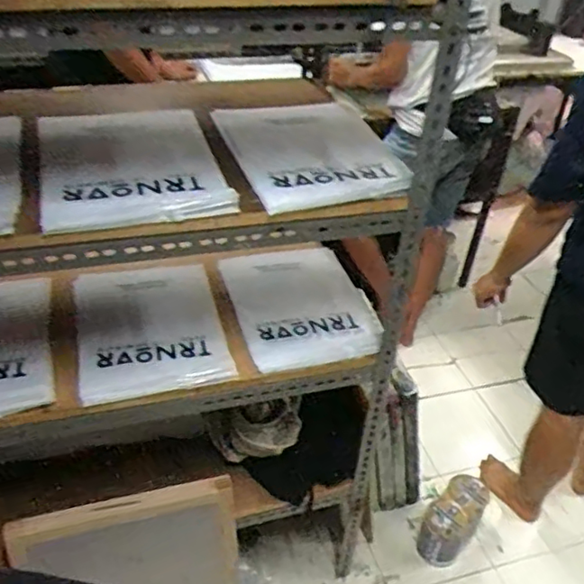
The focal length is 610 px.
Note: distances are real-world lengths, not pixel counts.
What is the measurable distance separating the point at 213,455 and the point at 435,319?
1370 millimetres

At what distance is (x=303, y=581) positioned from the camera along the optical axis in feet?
5.02

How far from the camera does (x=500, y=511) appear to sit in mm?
1715

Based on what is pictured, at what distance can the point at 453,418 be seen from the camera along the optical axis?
200.5cm

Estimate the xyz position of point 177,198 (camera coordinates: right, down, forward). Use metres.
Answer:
(-0.152, -0.124, 0.814)

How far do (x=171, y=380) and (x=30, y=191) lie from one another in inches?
14.67

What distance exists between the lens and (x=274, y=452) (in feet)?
4.09

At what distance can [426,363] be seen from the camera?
7.218 feet

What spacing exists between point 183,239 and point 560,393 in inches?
40.19

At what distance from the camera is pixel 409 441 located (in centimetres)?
155.3

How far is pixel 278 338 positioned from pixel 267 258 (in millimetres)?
251

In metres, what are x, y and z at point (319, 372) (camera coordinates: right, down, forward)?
(0.048, 0.141, 1.066)

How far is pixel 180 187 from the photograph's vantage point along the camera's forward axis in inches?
33.91

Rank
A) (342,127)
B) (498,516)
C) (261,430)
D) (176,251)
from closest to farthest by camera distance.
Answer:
(176,251)
(342,127)
(261,430)
(498,516)

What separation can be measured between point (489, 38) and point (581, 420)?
3.571 feet

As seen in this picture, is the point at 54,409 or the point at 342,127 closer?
the point at 54,409

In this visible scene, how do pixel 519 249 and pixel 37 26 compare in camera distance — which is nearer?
pixel 37 26

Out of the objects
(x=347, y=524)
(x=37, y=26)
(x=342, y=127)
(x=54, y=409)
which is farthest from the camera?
(x=347, y=524)

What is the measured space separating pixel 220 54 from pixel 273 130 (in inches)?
48.95

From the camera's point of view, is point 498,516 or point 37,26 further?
point 498,516

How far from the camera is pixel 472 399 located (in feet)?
6.96

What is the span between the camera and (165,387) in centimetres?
98.8

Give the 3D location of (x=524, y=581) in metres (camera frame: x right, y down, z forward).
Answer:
(0.609, 0.760, 1.607)
